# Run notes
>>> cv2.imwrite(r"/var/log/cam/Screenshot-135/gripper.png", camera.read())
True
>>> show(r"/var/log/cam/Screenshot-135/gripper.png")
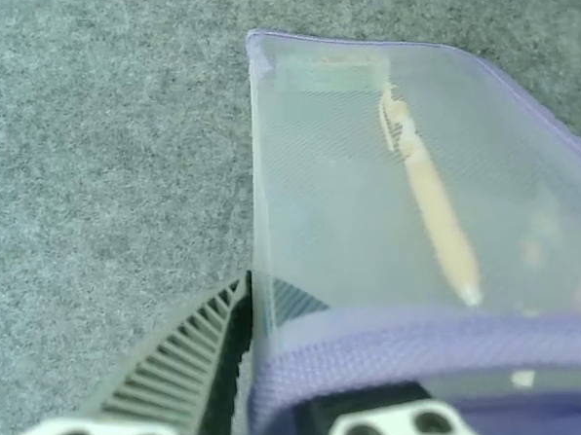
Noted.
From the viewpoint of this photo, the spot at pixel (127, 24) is 25.1 centimetres away.
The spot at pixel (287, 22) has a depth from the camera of 25.2 centimetres.
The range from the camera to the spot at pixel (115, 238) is 25.4 centimetres.
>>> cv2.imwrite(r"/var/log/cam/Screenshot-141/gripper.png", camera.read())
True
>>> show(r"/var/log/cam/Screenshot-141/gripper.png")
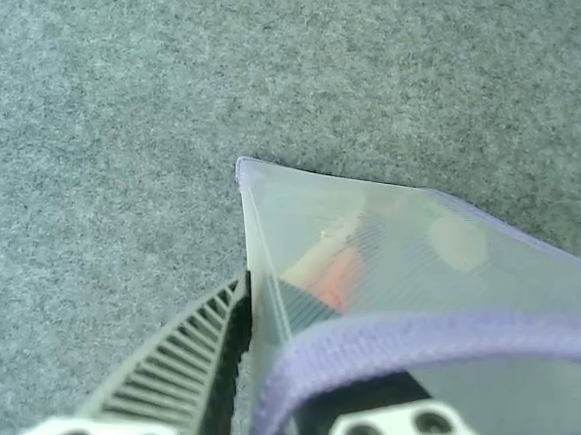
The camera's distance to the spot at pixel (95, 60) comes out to 28.4 centimetres.
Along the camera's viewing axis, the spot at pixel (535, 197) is 28.5 centimetres out.
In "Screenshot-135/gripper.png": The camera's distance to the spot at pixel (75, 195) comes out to 25.3 centimetres.
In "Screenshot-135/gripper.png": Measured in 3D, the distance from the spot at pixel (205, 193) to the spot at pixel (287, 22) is 10.8 centimetres.
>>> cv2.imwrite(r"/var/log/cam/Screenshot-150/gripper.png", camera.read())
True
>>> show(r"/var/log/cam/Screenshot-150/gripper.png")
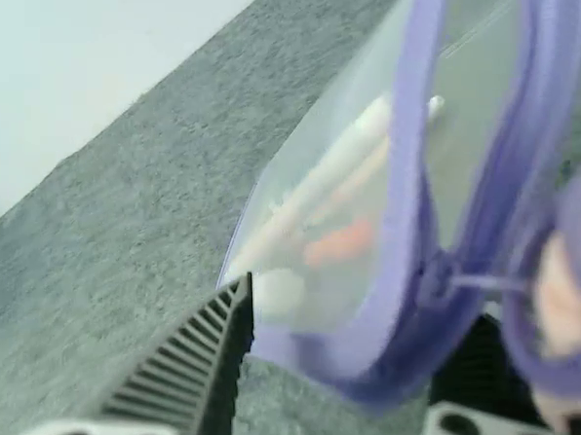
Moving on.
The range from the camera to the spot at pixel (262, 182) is 31.8 centimetres.
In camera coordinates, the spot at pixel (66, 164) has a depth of 44.8 centimetres.
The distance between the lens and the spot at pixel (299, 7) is 40.2 centimetres.
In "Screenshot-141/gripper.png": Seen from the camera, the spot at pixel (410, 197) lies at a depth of 26.9 centimetres.
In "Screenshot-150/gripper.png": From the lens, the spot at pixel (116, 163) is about 41.0 centimetres away.
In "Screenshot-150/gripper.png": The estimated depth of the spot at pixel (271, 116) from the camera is 34.8 centimetres.
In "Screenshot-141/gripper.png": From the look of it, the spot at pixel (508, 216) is 28.3 centimetres from the camera.
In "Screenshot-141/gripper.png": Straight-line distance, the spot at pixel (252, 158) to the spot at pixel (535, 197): 18.4 centimetres.
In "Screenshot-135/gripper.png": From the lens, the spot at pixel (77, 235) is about 25.3 centimetres away.
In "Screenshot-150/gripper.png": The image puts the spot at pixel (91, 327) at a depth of 32.2 centimetres.
